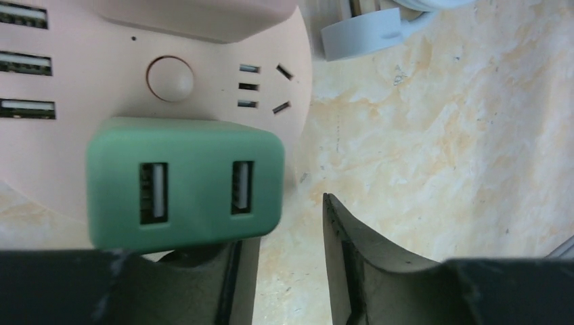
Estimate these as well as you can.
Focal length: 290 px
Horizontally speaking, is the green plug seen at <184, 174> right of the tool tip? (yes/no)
no
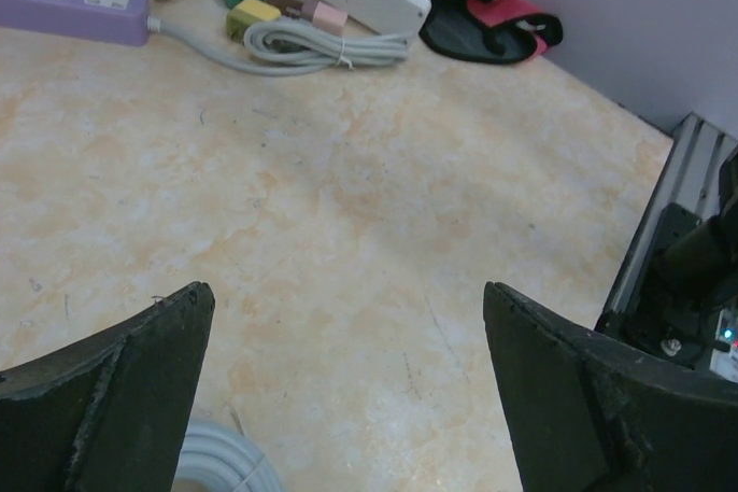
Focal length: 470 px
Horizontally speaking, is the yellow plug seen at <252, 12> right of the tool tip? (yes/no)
no
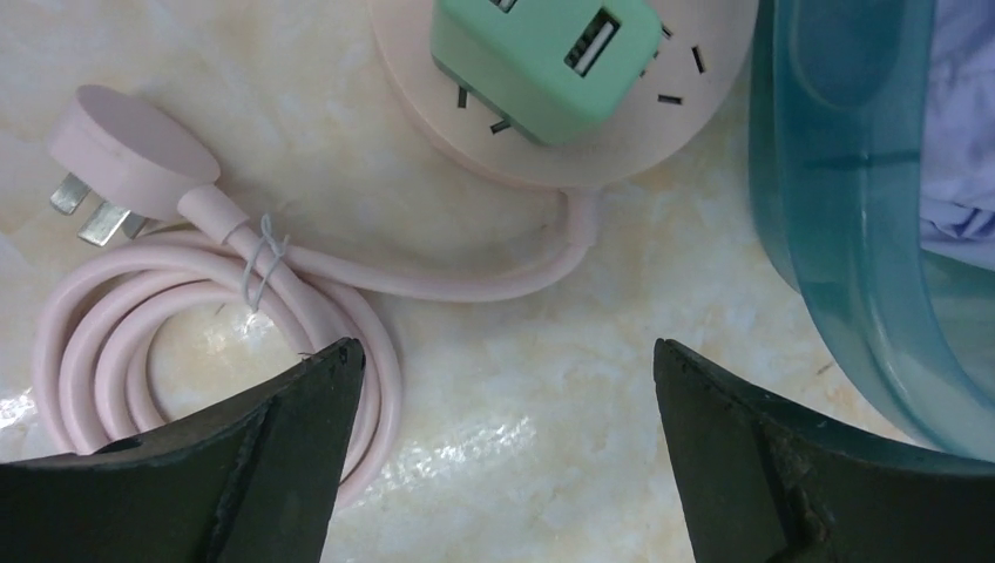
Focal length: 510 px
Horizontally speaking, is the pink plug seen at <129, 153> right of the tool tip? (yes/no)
no
